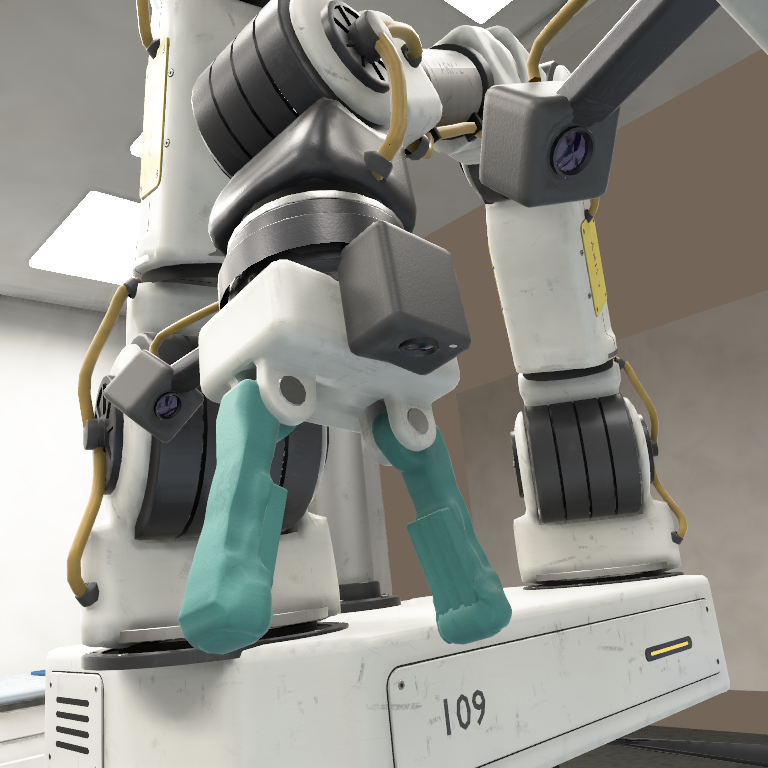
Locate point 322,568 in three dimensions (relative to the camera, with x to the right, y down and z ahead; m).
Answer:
(-0.033, 0.098, 0.388)

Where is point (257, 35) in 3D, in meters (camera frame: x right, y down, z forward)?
(-0.045, -0.123, 0.256)

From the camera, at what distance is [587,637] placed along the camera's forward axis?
0.408 metres

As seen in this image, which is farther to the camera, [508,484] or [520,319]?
[508,484]

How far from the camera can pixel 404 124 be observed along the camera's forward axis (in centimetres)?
24.7

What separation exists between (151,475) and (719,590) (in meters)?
6.893

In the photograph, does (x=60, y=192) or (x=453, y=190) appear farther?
(x=453, y=190)

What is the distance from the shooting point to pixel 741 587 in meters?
6.158

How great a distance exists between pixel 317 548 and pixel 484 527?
8084 millimetres

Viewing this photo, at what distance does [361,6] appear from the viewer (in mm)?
2655

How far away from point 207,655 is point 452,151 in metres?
0.317

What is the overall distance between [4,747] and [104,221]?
8.312 feet

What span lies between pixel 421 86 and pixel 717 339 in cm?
688.5

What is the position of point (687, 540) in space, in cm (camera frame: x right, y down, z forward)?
(272.7, 140.6, 653.5)

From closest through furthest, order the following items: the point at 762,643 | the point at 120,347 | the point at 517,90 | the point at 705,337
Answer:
1. the point at 517,90
2. the point at 120,347
3. the point at 762,643
4. the point at 705,337

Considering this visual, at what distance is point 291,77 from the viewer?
0.250 meters

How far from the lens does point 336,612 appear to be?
0.386 metres

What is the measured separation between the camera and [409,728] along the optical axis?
30.7cm

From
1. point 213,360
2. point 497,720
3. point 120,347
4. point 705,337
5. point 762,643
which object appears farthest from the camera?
point 705,337

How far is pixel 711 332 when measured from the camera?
6566 millimetres

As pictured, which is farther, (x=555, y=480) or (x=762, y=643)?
(x=762, y=643)

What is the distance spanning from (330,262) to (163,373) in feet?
0.291

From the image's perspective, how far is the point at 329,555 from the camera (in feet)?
1.297
